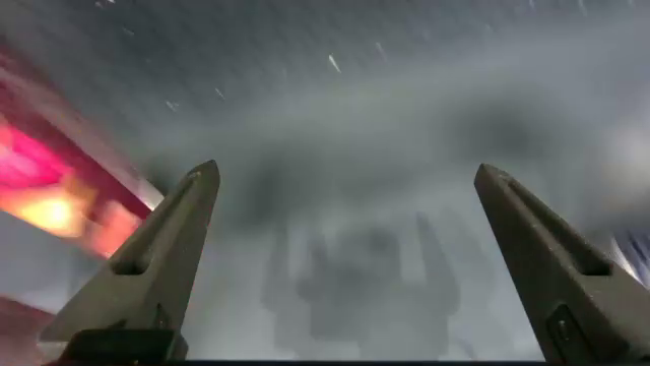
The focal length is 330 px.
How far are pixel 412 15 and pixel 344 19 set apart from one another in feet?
0.23

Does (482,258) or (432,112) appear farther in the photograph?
(432,112)

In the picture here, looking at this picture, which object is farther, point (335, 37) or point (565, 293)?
point (335, 37)

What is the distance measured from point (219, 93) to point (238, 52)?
4.9 cm

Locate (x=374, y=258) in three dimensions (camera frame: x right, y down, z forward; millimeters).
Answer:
(38, 51, 248)

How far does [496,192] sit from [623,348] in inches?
2.17

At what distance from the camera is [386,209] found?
270 millimetres

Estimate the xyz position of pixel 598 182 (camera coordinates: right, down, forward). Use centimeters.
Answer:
(21.5, -0.6, 25.9)

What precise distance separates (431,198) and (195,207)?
0.21 m

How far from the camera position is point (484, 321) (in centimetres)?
21.5

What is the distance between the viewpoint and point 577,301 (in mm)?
77

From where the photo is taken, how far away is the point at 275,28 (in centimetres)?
30.7

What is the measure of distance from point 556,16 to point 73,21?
474mm

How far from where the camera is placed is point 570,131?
0.945 feet

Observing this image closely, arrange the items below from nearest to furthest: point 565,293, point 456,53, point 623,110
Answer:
1. point 565,293
2. point 623,110
3. point 456,53

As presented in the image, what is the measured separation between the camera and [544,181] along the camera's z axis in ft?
0.87

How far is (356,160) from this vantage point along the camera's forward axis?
30.1 centimetres

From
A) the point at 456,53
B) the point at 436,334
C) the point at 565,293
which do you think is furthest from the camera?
the point at 456,53

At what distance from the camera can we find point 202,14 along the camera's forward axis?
0.28 metres

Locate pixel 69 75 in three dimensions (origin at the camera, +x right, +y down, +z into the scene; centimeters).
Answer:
(-22.1, -10.0, 29.3)

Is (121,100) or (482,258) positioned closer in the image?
(482,258)

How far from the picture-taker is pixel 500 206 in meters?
0.11

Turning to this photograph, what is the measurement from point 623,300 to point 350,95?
30.6 centimetres
